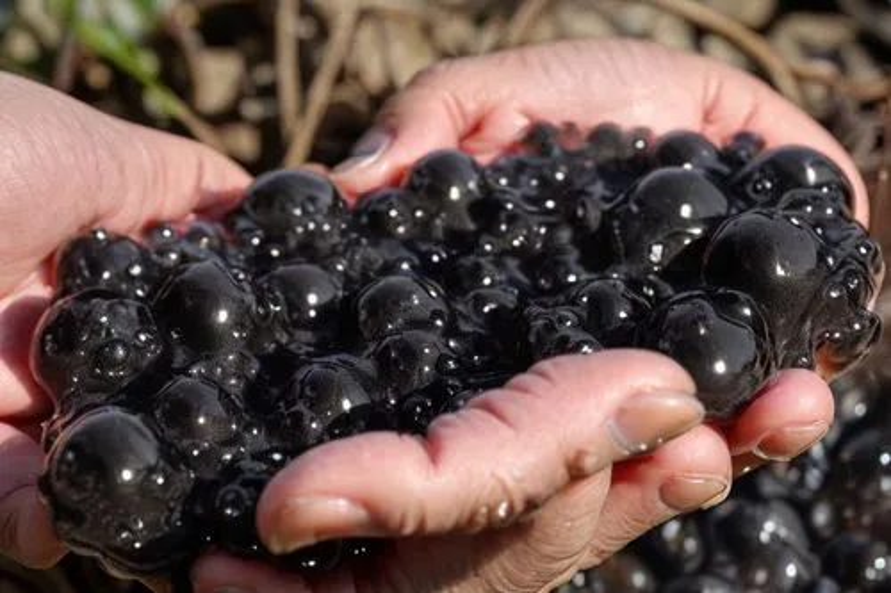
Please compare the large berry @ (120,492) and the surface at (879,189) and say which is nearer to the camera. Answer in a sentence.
The large berry @ (120,492) is closest.

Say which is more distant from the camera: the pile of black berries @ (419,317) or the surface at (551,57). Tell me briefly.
Looks like the surface at (551,57).

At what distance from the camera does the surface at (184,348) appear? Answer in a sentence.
Its depth is about 435 millimetres.

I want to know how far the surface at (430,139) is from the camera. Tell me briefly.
Around 528 millimetres.

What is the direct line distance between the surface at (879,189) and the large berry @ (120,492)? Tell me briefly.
Estimated: 250 millimetres.

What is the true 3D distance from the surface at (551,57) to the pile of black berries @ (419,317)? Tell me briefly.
Roughly 148 millimetres.

